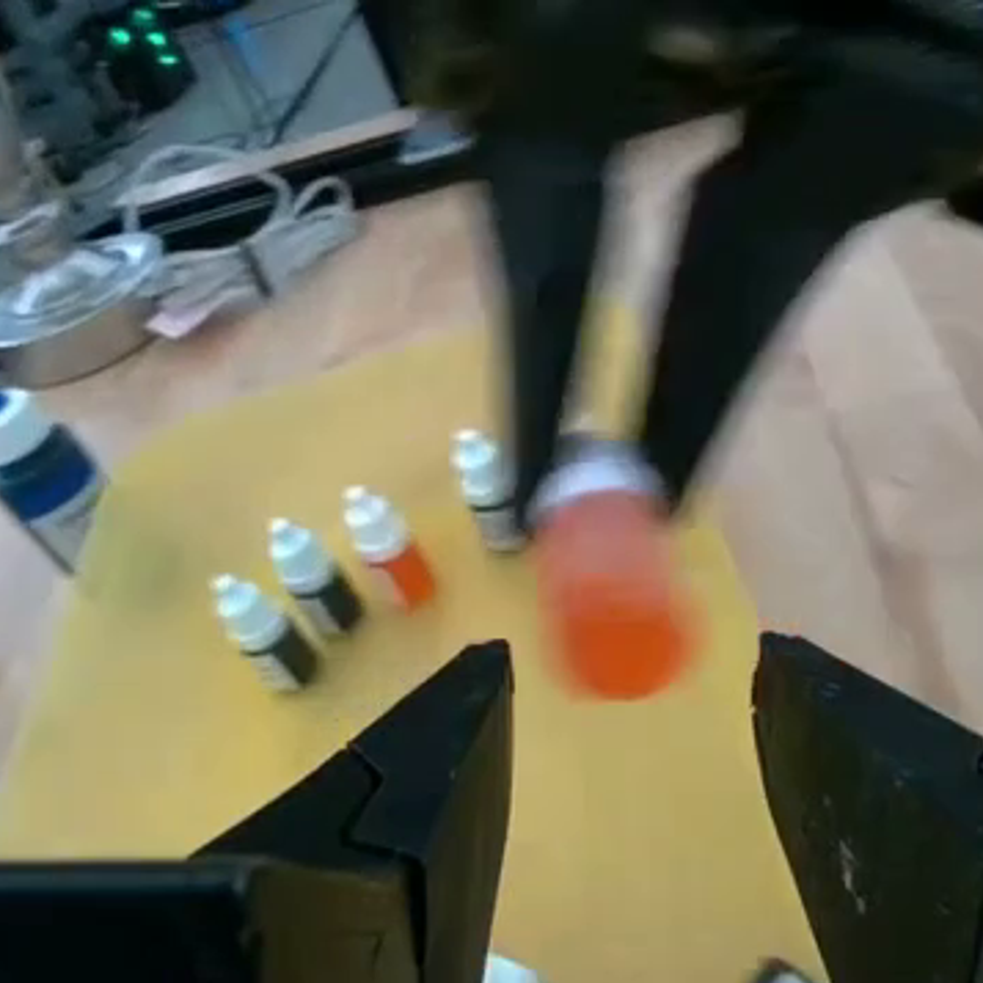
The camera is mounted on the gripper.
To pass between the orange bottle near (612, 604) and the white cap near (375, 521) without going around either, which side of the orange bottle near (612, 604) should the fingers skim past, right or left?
Left
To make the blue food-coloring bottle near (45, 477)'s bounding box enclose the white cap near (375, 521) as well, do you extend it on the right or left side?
Right
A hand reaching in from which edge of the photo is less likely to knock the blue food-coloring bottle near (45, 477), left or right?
Right
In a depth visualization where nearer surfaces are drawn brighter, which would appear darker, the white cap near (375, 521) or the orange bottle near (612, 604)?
The white cap
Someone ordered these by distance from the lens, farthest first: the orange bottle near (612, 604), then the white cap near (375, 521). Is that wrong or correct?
Wrong
